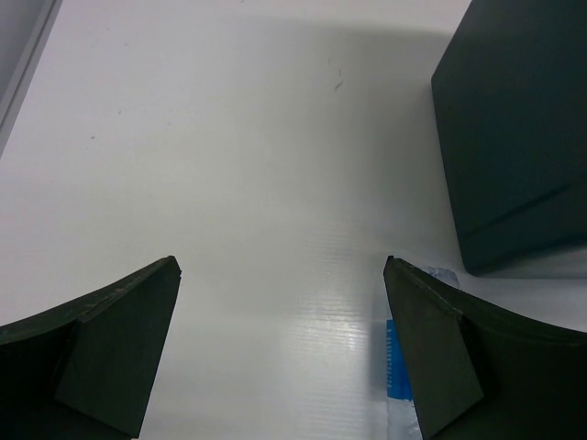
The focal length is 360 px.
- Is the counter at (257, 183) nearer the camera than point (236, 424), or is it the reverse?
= point (236, 424)
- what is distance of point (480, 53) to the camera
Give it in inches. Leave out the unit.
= 12.7
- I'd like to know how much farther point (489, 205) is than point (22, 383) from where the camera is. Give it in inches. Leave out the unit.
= 9.7
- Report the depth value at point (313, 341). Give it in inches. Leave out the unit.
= 13.0
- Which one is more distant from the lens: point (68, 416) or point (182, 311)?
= point (182, 311)
